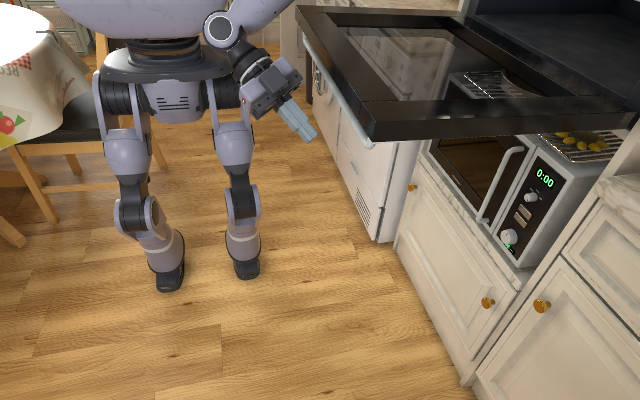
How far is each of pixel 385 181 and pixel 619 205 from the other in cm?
85.5

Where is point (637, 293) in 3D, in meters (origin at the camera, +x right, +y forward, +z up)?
(0.530, 0.629, -0.156)

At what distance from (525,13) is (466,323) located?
0.892 metres

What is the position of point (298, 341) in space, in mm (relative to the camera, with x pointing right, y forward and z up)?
(-75, 1311, -492)

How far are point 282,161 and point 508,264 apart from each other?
1412 mm

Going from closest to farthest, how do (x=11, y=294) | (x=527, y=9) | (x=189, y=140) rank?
(x=527, y=9), (x=11, y=294), (x=189, y=140)

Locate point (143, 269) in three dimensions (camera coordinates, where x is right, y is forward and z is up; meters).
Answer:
(-0.704, 1.503, -0.277)

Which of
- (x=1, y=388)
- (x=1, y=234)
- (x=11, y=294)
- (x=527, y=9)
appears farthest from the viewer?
(x=1, y=234)

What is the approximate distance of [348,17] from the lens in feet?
2.929

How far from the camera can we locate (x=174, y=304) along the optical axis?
1.393 metres

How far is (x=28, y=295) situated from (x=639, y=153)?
5.992ft

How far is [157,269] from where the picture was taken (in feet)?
4.545

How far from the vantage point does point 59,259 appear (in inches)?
59.72

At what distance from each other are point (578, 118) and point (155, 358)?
1.314 m

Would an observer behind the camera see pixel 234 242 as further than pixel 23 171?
No

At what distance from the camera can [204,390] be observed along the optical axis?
1171mm

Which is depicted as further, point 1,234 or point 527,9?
point 1,234

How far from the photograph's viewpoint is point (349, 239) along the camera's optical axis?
66.56 inches

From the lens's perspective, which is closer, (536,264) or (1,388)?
(536,264)

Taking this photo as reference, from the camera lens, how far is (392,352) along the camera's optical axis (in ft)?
4.264

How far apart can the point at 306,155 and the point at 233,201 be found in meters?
1.074

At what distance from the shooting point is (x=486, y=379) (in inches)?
42.18

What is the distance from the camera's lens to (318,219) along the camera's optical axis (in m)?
1.777
